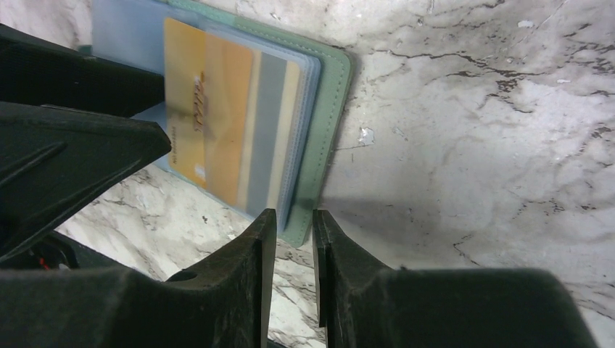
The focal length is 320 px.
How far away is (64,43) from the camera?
214 millimetres

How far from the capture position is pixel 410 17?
0.353 ft

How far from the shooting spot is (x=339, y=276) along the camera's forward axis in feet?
0.235

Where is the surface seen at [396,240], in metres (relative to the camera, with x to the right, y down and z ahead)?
(0.040, 0.030, 0.145)

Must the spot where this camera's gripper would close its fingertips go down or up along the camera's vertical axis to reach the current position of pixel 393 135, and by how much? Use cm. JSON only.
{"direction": "up", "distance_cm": 3.5}

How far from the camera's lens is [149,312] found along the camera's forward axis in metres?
0.034

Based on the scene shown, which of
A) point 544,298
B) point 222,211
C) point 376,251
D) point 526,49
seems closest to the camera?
point 544,298

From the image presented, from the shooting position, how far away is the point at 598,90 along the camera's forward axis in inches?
3.60

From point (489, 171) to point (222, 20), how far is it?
0.131 m

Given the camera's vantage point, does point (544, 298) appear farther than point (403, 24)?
No

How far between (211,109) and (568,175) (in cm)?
14.6

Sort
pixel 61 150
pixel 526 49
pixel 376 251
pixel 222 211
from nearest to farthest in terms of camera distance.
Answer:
1. pixel 526 49
2. pixel 61 150
3. pixel 376 251
4. pixel 222 211

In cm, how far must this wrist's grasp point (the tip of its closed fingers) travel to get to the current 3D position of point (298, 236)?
2.6

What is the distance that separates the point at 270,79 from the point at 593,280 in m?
0.142

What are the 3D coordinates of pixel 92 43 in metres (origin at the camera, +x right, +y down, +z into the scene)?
(-0.130, -0.079, 0.185)

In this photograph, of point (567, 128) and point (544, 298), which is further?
point (567, 128)

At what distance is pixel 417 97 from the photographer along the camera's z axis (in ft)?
0.383

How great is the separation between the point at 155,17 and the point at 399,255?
0.542ft

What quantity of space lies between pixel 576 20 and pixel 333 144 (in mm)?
89

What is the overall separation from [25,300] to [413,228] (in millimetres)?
131

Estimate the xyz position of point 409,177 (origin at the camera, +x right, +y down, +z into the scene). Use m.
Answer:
(0.041, 0.000, 0.131)

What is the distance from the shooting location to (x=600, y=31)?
8.7cm

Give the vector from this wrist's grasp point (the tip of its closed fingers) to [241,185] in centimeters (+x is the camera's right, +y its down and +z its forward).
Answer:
(-2.9, -1.3, 1.5)

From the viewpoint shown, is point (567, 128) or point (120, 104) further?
point (120, 104)

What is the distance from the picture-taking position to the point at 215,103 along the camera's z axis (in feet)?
0.491

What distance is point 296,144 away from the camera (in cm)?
13.9

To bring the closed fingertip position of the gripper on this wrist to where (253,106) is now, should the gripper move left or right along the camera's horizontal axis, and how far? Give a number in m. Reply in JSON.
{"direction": "left", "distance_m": 0.018}
